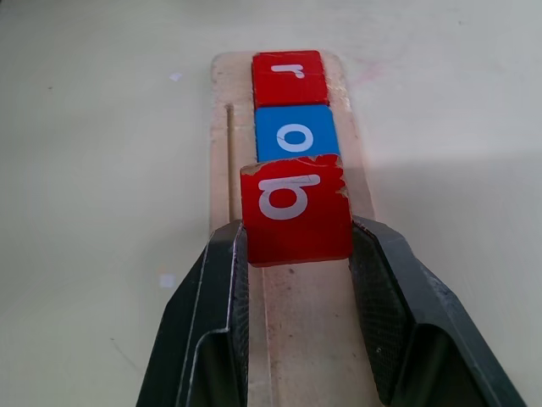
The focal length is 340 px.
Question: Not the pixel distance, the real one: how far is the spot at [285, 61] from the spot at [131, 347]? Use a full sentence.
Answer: Measured point to point, the spot at [285, 61] and the spot at [131, 347] are 12.3 cm apart.

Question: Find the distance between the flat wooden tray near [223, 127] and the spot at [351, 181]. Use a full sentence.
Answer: The distance of the flat wooden tray near [223, 127] from the spot at [351, 181] is about 5.4 cm.

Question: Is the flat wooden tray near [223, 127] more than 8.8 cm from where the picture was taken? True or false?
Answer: True

